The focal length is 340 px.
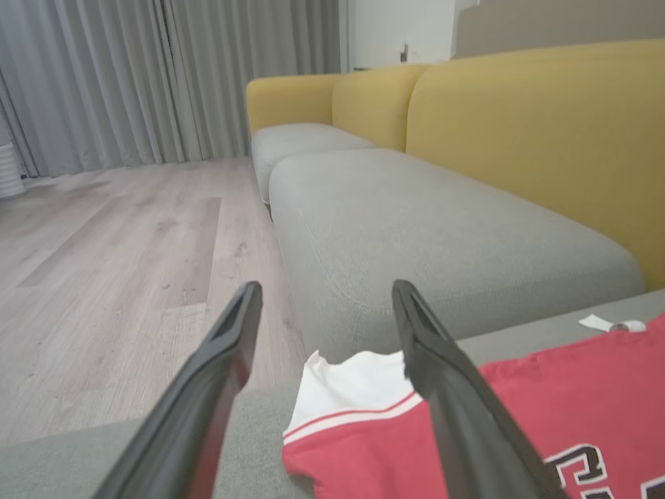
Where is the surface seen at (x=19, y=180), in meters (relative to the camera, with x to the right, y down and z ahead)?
(-2.316, -0.514, 2.389)

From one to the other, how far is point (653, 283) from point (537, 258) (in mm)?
269

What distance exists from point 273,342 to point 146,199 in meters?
1.714

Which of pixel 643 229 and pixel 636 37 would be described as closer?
pixel 643 229

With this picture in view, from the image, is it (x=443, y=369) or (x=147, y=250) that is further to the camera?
(x=147, y=250)

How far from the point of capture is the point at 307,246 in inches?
26.78

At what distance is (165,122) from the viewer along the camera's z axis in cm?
310.2

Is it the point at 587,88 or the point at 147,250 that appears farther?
the point at 147,250

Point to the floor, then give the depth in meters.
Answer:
(54,277), 1.255 meters

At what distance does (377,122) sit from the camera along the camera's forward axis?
67.64 inches

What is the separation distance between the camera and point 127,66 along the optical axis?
2867 mm

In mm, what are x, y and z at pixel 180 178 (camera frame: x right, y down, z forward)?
(-1188, -555, 2627)

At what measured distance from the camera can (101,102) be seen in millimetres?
2941

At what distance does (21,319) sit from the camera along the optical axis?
1014 millimetres

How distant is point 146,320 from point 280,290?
41.8cm

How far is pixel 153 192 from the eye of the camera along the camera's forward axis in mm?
2318

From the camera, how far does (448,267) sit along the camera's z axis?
515 mm

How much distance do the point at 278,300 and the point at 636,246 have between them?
87.6 cm
